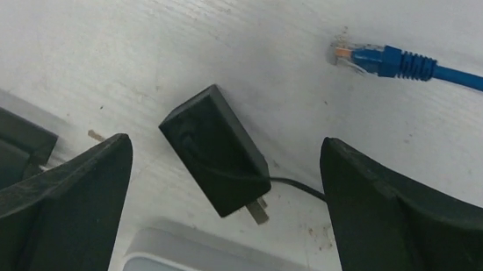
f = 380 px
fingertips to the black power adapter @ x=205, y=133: 10mm
